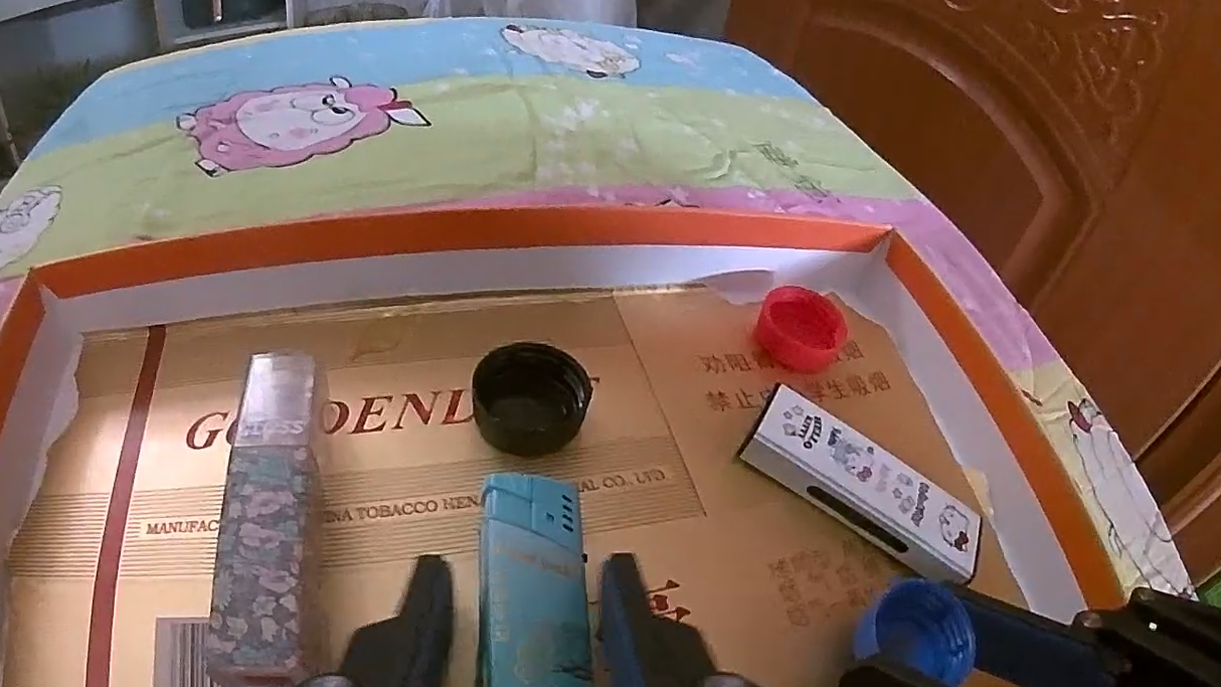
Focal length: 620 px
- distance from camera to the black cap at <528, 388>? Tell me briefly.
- The depth is 0.160 m.
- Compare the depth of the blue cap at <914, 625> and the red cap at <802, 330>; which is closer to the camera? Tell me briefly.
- The blue cap, I think.
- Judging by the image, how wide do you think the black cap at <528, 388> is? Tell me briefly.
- That'd be about 0.030 m.
